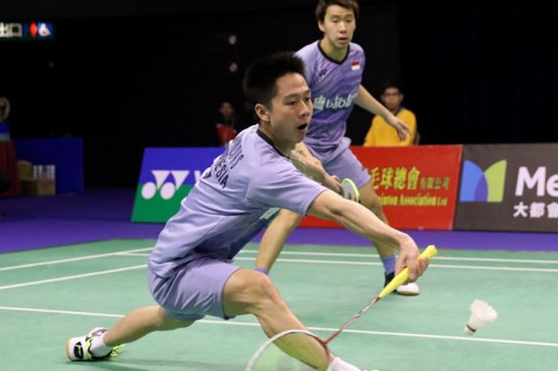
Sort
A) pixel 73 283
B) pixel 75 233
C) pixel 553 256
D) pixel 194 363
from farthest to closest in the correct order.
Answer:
pixel 75 233
pixel 553 256
pixel 73 283
pixel 194 363

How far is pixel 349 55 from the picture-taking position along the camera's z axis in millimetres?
9953

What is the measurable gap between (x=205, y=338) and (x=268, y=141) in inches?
86.9

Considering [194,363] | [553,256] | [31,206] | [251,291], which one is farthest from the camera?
[31,206]

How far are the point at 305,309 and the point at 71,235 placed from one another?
7.55m

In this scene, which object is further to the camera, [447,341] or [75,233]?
[75,233]

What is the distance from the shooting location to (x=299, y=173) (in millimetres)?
5606

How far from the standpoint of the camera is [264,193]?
18.4 feet

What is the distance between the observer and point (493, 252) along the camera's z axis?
44.0ft

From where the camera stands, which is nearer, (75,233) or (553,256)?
(553,256)

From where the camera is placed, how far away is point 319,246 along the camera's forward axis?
14.5 meters

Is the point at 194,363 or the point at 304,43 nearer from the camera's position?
the point at 194,363

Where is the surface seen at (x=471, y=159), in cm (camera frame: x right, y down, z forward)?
(199, -27, 1617)

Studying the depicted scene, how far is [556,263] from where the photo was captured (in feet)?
40.1

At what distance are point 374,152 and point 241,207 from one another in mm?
11170

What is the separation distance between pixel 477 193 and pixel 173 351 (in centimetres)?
903

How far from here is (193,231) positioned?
6.05 m

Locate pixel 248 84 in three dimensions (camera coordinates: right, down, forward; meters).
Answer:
(-0.11, -0.39, 5.98)

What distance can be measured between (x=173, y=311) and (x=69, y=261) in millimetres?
6640

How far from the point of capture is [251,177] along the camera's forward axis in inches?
224

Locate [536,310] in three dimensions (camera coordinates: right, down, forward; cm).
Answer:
(147, 71, 892)

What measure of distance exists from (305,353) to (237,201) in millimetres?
1040

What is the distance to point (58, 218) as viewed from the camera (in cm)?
1967
